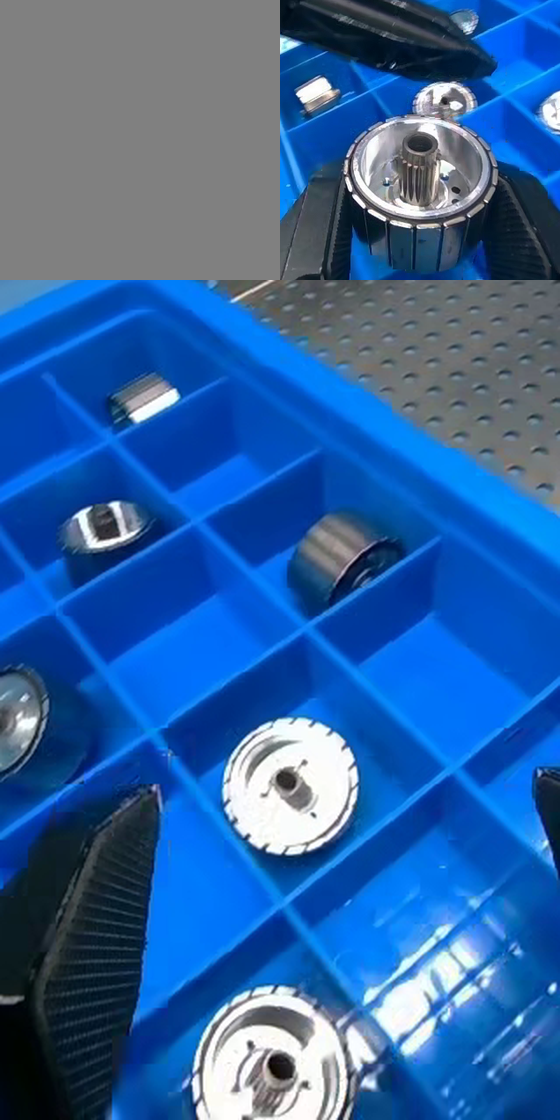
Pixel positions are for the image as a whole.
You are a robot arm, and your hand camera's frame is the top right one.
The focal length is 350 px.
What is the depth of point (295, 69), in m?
0.208
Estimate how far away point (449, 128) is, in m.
0.093
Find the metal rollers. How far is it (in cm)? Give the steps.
Location: (419, 192)
Edges: (392, 266), (436, 119)
Size in pixels = √((436 − 392)² + (266 − 119)²) = 153 px
Physical size ≈ 3.9 cm
Distance from the camera = focal length × physical size ÷ size in pixels = 350 × 3.9 ÷ 153 = 8.9 cm
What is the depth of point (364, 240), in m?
0.085
